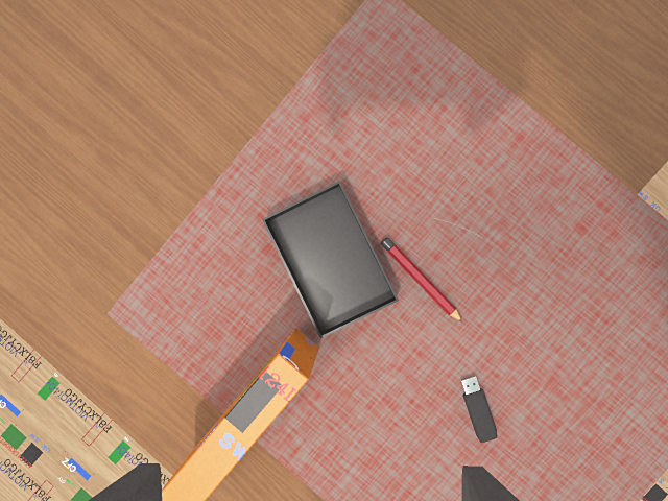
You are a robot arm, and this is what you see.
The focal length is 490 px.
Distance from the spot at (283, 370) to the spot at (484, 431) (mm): 187
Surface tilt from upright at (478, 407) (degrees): 90
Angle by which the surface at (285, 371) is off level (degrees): 0
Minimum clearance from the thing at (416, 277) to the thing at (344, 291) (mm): 7
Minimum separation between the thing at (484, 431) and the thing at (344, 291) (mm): 84
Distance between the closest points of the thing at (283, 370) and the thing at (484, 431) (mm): 117
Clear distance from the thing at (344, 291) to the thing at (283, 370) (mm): 10
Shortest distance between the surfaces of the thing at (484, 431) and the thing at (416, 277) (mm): 45
